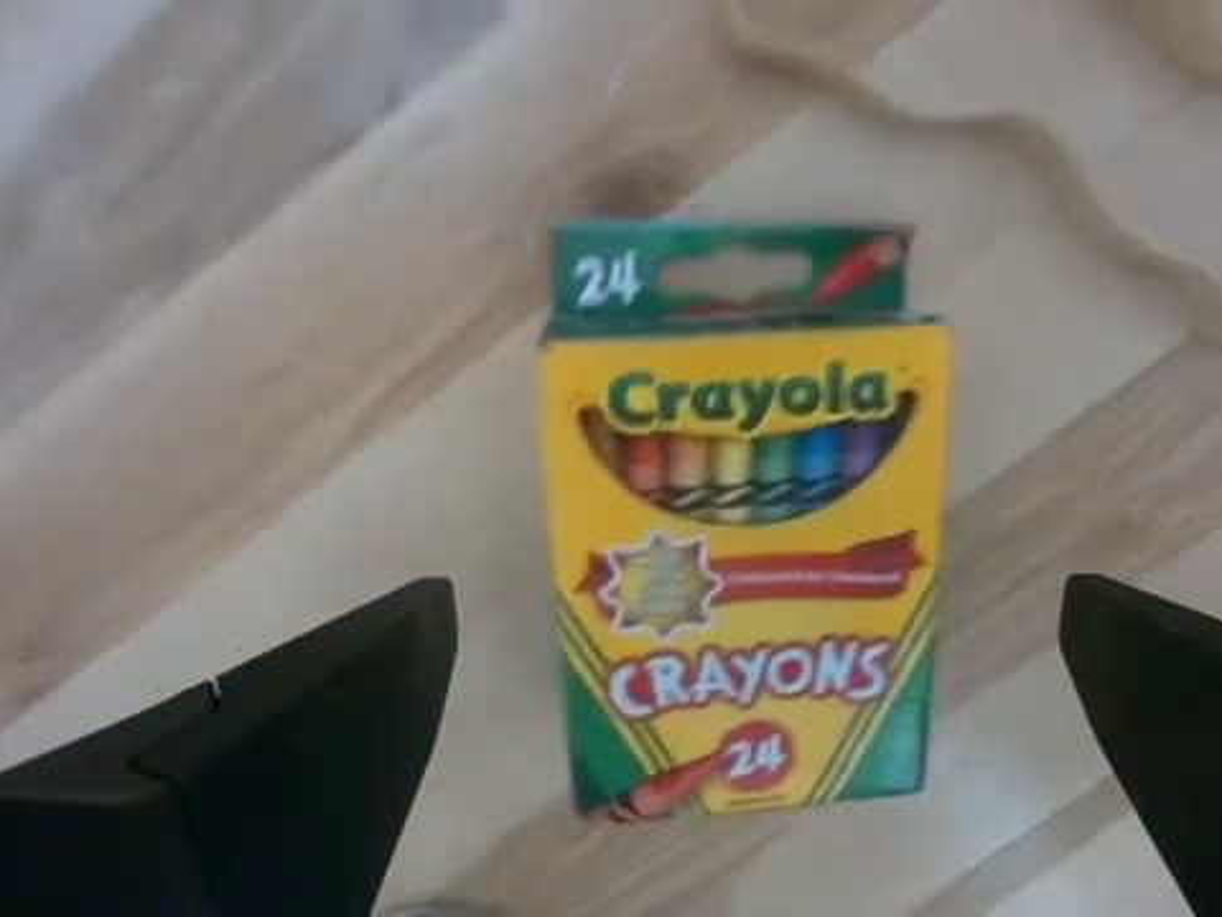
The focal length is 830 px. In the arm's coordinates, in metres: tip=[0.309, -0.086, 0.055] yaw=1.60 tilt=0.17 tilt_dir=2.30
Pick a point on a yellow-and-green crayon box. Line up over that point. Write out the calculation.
Yellow-and-green crayon box: pixel (744, 520)
Where the gripper would land: (727, 528)
Offset right in the image ≈ 0.003 m
Offset up in the image ≈ 0.002 m
Image right, in the arm's axes = (cos(yaw), sin(yaw)) = (cos(1.60), sin(1.60)) = (-0.029, 1.000)
Image up, in the arm's axes = (-sin(yaw), cos(yaw)) = (-1.000, -0.029)
Move = offset right · image right + offset up · image up = 0.003 · (-0.029, 1.000) + 0.002 · (-1.000, -0.029) = (-0.002, 0.003) m
New position = tip + move = (0.309, -0.086) + (-0.002, 0.003) = (0.307, -0.083) m
Length of the move = √((-0.002)² + 0.003²) = 0.004 m
Lined up before the move (within 0.02 m)? 0.004 < 0.02, so yes
